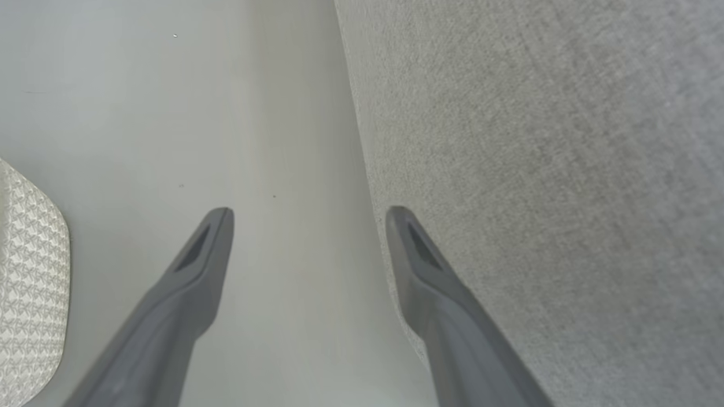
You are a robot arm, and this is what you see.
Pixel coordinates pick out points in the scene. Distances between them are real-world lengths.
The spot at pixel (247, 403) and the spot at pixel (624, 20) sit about 350 mm from each other.
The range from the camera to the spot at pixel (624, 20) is 91 mm.
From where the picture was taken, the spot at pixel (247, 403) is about 317 mm away.
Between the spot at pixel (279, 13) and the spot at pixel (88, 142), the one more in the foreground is the spot at pixel (88, 142).
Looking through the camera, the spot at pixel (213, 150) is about 396 mm away.
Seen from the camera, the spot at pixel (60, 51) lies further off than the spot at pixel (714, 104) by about 332 mm.
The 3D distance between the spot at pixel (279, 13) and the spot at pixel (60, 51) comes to 267 mm.
